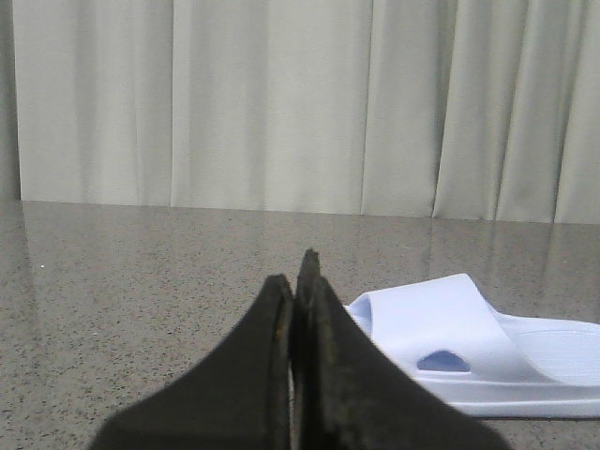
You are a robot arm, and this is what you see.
distance from camera to the surface at x=425, y=53	702 millimetres.
lens-to-surface at x=472, y=264 distance	545 millimetres.
the surface at x=44, y=64 z-depth	726 millimetres.
deeper of the surface at x=68, y=323 and the surface at x=370, y=221	The surface at x=370, y=221.
measured depth of the surface at x=538, y=212	759 millimetres.
the surface at x=44, y=64 → the surface at x=425, y=53 length	591 millimetres.
distance camera to the surface at x=335, y=122	732 millimetres.
Euclidean distance the surface at x=335, y=122 to the surface at x=472, y=264	312 millimetres.
